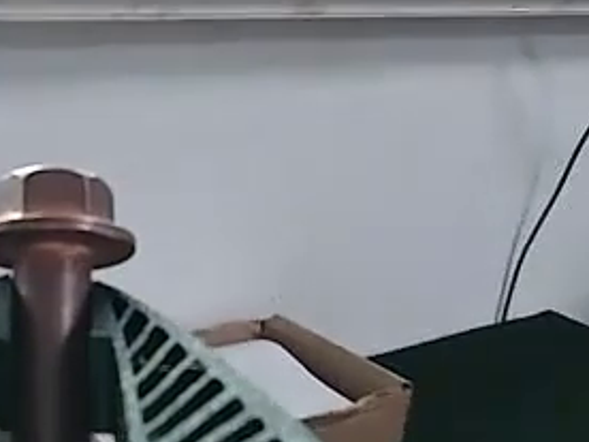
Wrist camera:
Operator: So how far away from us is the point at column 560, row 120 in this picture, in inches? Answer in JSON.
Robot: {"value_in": 35.2}
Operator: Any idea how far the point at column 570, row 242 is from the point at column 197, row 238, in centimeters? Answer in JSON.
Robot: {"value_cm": 43.3}
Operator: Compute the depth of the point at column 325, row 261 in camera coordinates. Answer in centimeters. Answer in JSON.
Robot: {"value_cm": 74.5}
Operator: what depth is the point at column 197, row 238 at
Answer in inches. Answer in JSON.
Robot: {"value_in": 25.7}
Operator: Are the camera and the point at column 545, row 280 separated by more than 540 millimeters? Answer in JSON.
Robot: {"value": true}
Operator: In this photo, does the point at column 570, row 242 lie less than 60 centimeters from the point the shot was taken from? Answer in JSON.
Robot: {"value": false}
